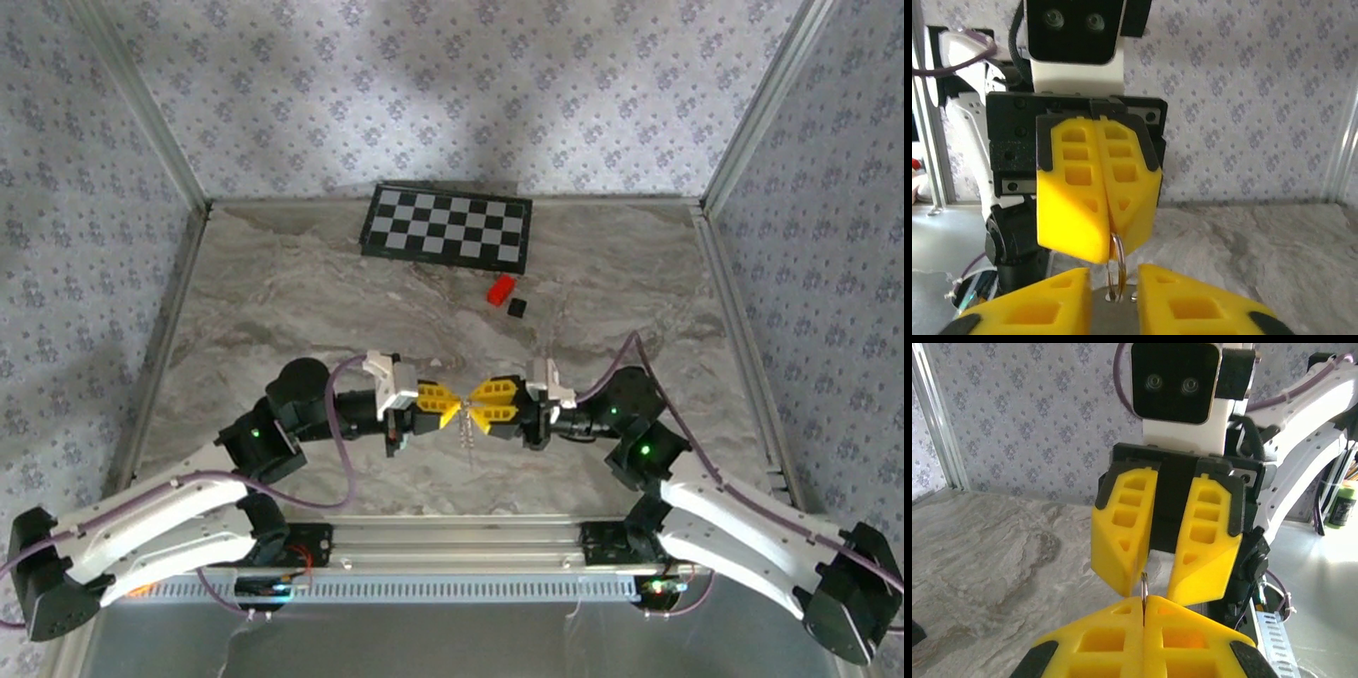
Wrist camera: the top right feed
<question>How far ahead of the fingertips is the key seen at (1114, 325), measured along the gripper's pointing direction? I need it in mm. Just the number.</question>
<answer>212</answer>
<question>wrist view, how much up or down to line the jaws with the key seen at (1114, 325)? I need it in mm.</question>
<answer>302 down</answer>
